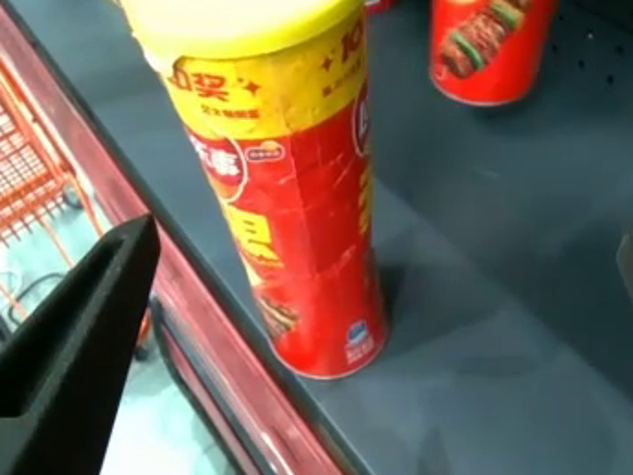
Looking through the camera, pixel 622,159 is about 382 mm away.
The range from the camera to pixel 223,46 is 155 mm.
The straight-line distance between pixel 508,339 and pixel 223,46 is 229 mm.
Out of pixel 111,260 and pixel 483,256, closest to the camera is pixel 111,260.
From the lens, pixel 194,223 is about 404 mm away.
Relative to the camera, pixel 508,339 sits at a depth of 316 mm.
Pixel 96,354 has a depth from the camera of 93 mm.
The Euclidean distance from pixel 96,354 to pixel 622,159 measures 378 mm.
